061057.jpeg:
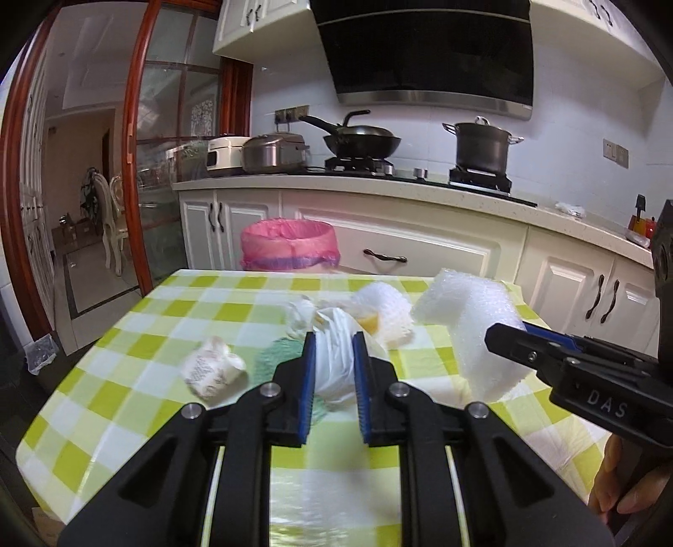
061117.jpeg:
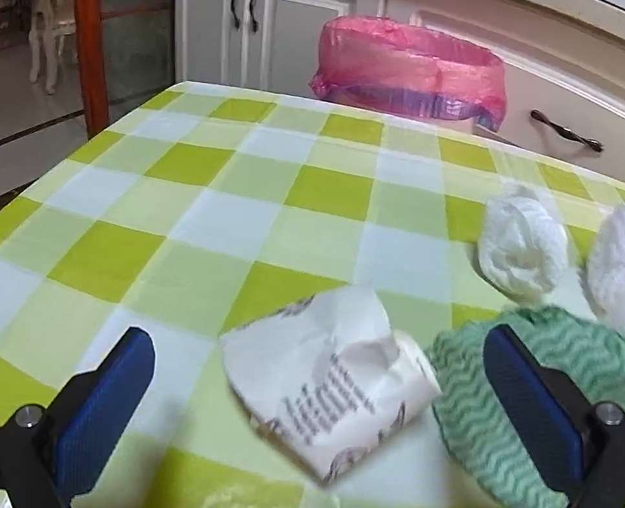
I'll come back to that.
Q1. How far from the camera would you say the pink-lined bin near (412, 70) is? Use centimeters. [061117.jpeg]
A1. approximately 38.5 centimeters

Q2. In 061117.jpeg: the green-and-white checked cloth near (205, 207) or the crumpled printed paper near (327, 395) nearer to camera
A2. the crumpled printed paper

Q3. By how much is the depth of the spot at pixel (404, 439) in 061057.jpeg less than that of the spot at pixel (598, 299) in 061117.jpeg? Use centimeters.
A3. 14.4 centimeters

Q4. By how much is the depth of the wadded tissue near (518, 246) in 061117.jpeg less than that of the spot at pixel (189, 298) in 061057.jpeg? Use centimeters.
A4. 23.9 centimeters

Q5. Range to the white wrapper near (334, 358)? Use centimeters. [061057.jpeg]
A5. approximately 12.7 centimeters

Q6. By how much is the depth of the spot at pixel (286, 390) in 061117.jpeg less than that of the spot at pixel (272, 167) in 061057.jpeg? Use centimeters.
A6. 98.5 centimeters

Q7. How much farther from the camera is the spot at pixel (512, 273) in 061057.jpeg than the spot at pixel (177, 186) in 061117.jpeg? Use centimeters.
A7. 27.7 centimeters

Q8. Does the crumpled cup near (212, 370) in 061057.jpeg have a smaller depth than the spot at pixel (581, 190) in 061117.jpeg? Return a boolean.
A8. true

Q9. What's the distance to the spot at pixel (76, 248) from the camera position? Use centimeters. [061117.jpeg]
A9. approximately 21.7 centimeters

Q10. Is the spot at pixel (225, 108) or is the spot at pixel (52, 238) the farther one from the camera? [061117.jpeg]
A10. the spot at pixel (225, 108)

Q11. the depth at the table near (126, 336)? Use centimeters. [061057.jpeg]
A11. approximately 31.7 centimeters

